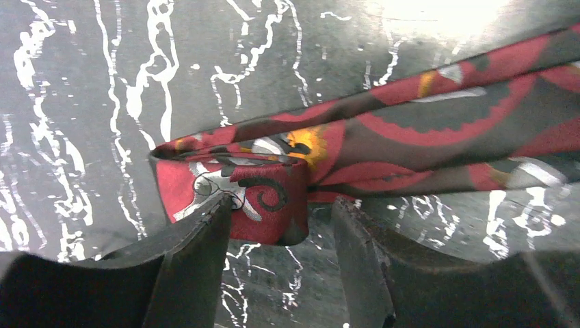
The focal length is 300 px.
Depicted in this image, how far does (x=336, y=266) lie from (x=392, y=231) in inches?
3.92

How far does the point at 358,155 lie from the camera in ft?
0.469

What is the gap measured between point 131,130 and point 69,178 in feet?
0.314

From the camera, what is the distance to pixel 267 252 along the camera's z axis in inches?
7.98

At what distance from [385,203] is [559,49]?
0.095 metres

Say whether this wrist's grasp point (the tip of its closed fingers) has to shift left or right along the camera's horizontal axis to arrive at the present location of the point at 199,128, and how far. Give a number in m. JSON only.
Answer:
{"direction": "left", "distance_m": 0.051}

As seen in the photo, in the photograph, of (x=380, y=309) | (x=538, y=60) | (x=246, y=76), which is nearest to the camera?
(x=380, y=309)

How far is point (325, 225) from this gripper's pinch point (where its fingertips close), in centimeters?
4.4

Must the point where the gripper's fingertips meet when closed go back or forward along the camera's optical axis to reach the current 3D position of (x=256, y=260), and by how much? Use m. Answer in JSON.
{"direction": "forward", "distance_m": 0.060}

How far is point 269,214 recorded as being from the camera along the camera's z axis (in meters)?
0.138

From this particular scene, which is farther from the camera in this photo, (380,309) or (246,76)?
(246,76)

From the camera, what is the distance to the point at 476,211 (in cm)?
14.6

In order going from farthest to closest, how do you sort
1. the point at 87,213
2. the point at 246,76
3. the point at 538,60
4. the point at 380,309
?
the point at 87,213
the point at 246,76
the point at 538,60
the point at 380,309

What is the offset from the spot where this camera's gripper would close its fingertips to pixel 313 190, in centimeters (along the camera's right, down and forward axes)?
(1.8, -0.4, 1.3)

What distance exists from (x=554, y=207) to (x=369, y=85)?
10.1 cm

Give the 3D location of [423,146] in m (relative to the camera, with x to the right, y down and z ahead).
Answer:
(0.061, -0.009, 0.130)

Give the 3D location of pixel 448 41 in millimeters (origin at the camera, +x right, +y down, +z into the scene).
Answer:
(71, -54, 126)

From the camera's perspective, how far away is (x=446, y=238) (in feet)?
0.512

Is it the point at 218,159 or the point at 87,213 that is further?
the point at 87,213

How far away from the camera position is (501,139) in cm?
11.9

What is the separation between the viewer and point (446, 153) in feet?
0.420

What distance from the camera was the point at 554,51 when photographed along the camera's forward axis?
0.354 feet

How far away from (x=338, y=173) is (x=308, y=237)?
56mm

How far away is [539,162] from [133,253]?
0.156 metres

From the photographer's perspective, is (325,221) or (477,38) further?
(325,221)

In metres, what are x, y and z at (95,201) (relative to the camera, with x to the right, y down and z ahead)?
(-0.162, 0.030, 0.250)

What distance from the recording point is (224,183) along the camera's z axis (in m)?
0.139
